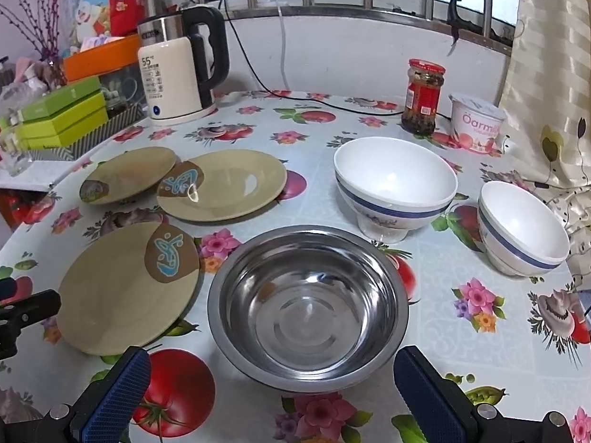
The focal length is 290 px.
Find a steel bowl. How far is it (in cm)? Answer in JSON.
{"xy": [309, 306], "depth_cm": 22.0}
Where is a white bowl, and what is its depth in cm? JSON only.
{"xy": [395, 184], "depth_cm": 26.6}
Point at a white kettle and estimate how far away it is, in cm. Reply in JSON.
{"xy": [176, 80], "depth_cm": 45.3}
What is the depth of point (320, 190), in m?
0.323
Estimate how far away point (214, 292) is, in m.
0.193
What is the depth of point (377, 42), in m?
0.485
